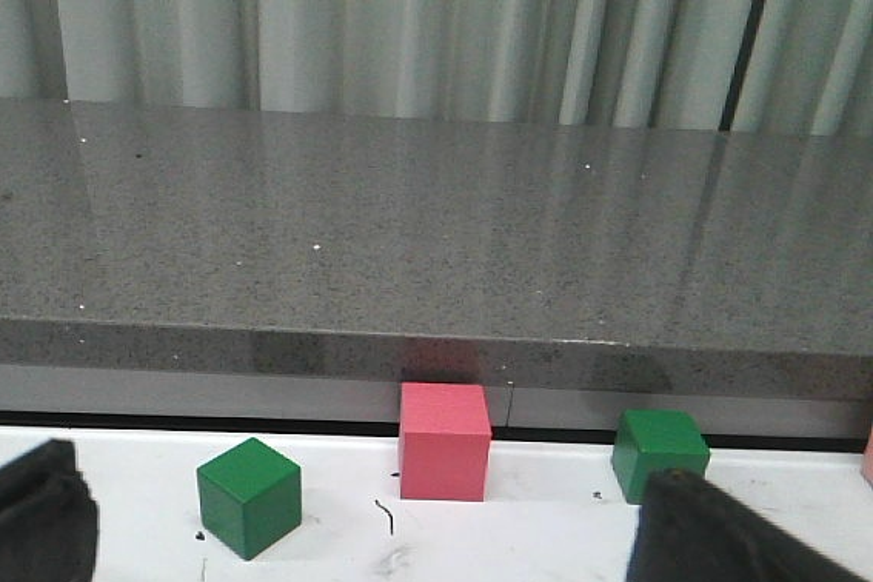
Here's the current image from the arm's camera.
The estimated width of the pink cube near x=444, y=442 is 60 millimeters.
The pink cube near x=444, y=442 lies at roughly 508 millimeters from the camera.
